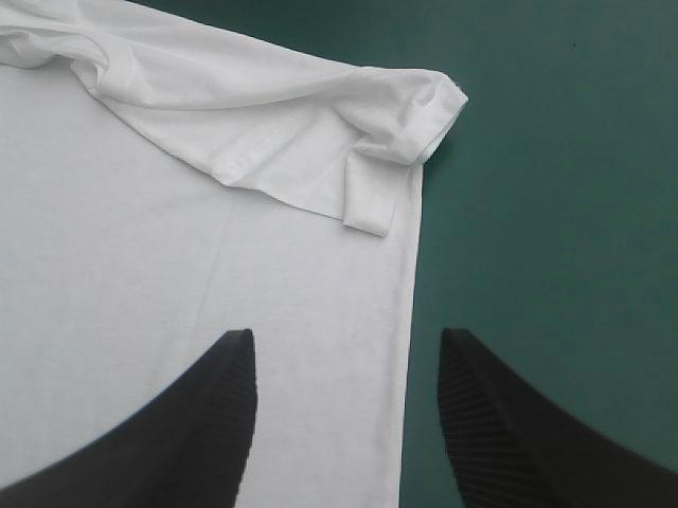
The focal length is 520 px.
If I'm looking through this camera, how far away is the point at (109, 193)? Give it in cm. 45.4cm
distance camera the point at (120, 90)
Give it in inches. 19.6in
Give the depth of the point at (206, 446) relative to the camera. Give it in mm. 84mm
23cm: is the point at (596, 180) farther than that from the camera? yes
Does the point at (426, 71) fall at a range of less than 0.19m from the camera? no
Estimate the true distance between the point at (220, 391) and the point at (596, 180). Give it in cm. 43.4cm
